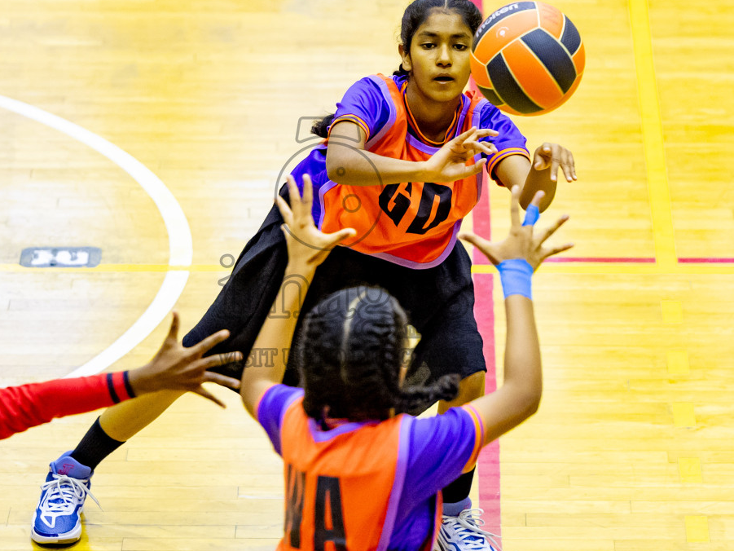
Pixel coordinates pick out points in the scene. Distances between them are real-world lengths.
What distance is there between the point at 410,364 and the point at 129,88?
5566 millimetres

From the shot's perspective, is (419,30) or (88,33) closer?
(419,30)

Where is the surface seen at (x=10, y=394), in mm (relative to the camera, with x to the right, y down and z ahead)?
(-793, 266, 5325)

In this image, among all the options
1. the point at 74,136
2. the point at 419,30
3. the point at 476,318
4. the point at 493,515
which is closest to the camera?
the point at 419,30

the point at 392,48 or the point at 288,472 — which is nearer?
the point at 288,472

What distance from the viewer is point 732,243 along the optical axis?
10852 mm

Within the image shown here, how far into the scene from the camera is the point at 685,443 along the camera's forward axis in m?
8.98

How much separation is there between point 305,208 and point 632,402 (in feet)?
12.9

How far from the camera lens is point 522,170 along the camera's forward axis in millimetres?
7013

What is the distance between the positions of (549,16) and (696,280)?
2.78 metres

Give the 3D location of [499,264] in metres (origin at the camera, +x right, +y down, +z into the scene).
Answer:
(0.30, -0.02, 5.42)

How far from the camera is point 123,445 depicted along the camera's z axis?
29.4 feet

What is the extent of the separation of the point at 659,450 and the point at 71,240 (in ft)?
10.7

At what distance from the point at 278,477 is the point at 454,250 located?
160cm

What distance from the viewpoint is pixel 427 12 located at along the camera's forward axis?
269 inches

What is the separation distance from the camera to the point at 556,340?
9.95 metres

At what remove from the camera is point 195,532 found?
27.2 ft

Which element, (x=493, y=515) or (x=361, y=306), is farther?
(x=493, y=515)

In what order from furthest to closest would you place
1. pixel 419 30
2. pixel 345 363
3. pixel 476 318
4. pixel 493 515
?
pixel 476 318
pixel 493 515
pixel 419 30
pixel 345 363

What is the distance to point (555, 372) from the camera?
380 inches

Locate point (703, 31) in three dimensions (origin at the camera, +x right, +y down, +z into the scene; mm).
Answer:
(1876, -1360, 13338)

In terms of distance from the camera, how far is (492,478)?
28.6ft

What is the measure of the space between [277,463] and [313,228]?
3.31 meters
